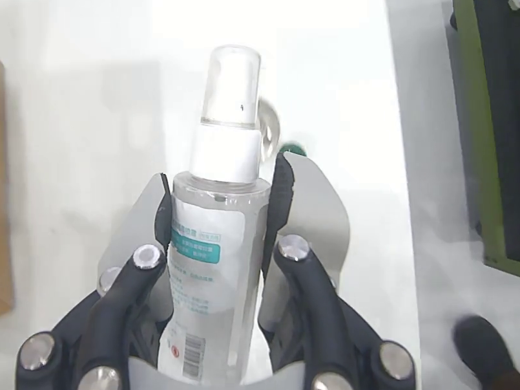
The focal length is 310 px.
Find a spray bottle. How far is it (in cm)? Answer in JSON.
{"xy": [219, 201], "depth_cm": 10.1}
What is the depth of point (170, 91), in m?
0.254
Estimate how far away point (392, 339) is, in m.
0.217
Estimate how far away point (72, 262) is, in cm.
27.1
